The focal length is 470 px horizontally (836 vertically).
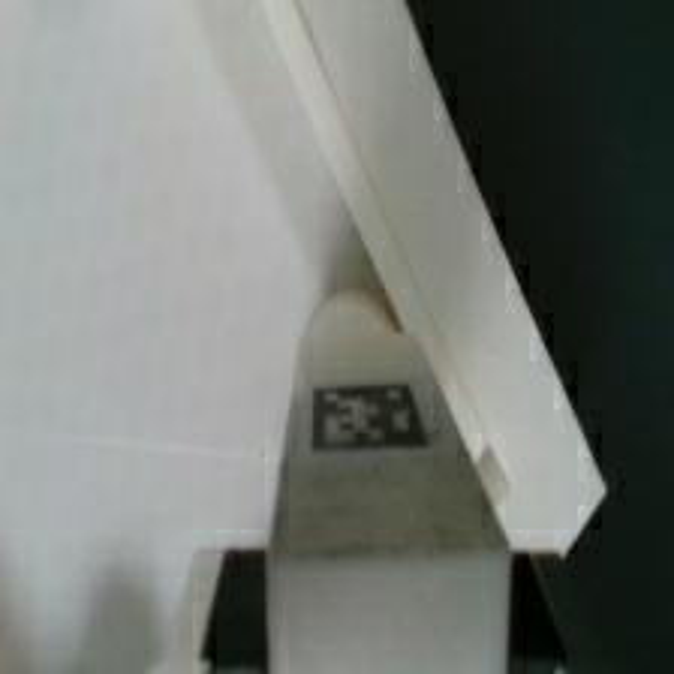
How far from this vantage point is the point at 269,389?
0.14 m

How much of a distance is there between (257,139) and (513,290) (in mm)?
73

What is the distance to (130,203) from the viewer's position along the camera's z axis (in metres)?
0.14

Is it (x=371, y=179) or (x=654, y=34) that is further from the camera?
(x=654, y=34)

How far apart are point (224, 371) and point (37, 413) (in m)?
0.06

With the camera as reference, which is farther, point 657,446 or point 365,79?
point 657,446

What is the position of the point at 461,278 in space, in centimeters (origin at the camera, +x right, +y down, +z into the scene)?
(3.0, -0.7, 11.8)

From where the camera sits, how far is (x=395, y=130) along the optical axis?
113mm

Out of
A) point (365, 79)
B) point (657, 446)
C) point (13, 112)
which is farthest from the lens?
point (657, 446)

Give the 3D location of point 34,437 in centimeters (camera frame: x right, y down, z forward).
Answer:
(-9.2, 1.8, 14.3)

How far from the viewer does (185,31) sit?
13.0cm

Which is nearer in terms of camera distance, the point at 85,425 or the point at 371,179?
the point at 371,179

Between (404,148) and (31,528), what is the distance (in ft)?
0.42

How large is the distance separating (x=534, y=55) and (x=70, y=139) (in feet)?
0.43

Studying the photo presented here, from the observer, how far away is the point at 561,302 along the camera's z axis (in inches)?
5.88

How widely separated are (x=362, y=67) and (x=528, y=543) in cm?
8.2

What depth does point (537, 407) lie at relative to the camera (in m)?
0.12

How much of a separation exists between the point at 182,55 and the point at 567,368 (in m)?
0.13

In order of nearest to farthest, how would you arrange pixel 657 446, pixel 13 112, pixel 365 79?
pixel 365 79 → pixel 13 112 → pixel 657 446

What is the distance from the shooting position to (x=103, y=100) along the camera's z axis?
131 mm

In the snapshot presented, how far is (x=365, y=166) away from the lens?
0.373 ft

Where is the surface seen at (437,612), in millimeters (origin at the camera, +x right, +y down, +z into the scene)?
(12, 20, 61)

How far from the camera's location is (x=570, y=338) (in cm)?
15.1
